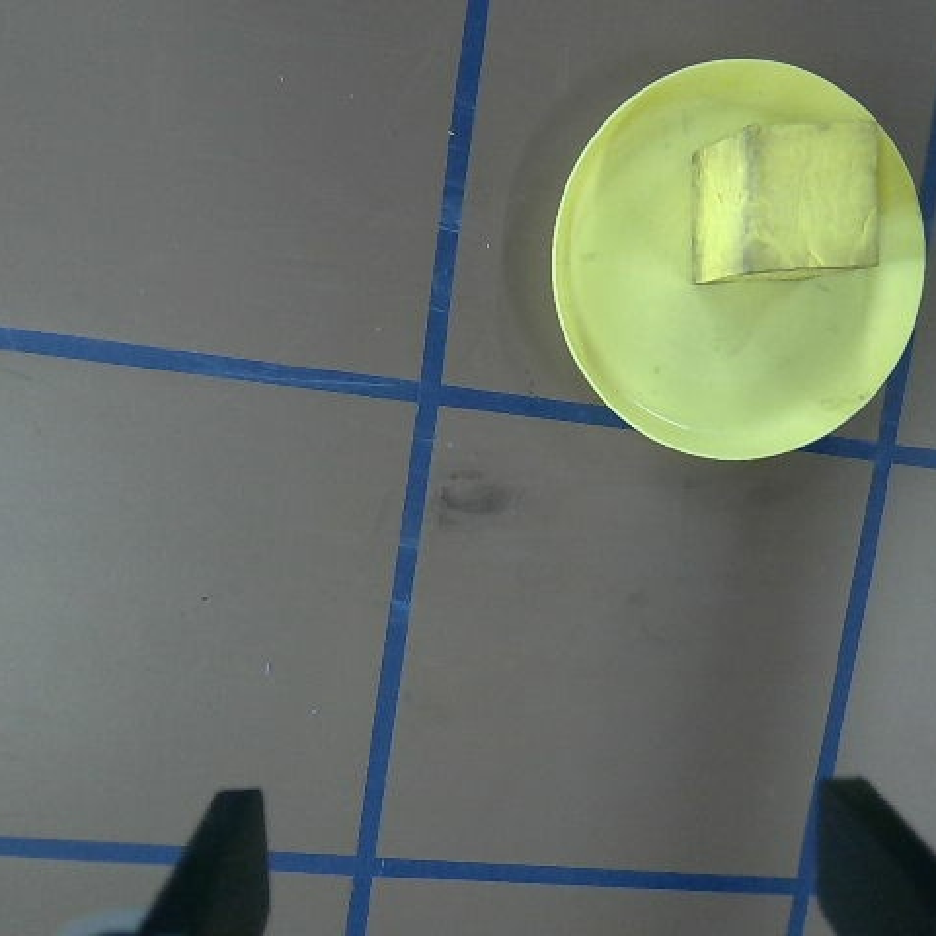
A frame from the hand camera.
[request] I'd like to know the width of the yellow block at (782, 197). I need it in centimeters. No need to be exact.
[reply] About 8 cm
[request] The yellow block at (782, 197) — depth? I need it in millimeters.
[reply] About 376 mm
